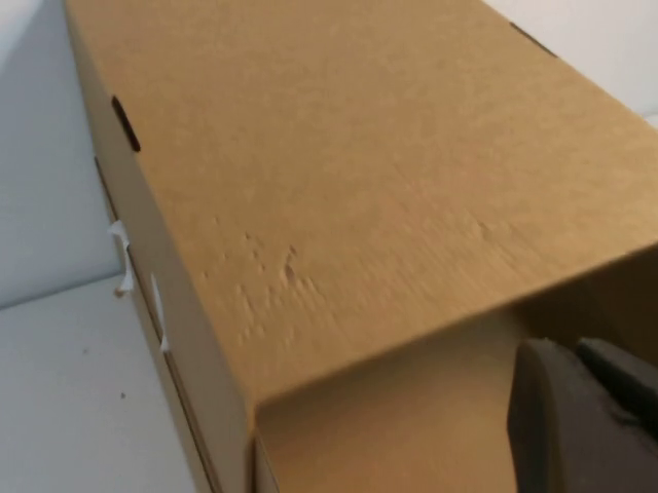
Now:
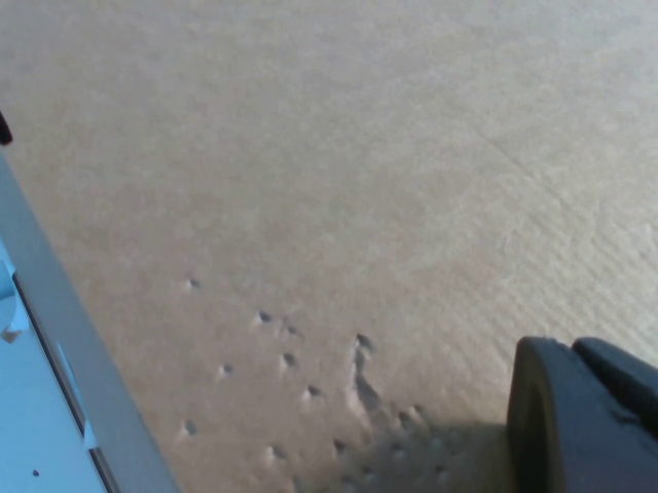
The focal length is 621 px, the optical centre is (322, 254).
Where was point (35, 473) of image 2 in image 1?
[122, 396]
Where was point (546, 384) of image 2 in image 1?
on the gripper
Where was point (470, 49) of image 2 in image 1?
[399, 113]
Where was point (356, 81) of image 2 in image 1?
[324, 129]
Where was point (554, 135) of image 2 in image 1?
[432, 163]
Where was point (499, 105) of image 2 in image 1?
[405, 145]
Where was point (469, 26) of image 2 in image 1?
[403, 99]
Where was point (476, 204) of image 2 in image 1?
[372, 196]
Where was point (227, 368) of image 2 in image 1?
[225, 255]
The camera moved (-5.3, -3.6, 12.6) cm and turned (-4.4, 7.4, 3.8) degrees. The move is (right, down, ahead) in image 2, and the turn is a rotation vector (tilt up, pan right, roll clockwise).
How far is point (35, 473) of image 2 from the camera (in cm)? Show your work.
In image 1: (122, 396)
Lens distortion: small
Corrected for the turn = (122, 396) rotated by (4.4, -7.4, -3.8) degrees = (42, 368)
Parallax in y = 368 − 473 = -105 px
Pixels from centre = 368 − 254 = 114 px
Depth = (focal length × move down − pixels from centre × move ahead) ÷ parallax = (621 × (-3.6) − 114 × 12.6) ÷ (-105) = (-2235.6 − 1436.4) ÷ (-105) = -3672 ÷ (-105) = 35.0 cm
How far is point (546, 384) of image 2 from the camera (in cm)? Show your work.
In image 1: it moves with the camera, so can't triangulate
Depth by eye ≈ 9.4 cm
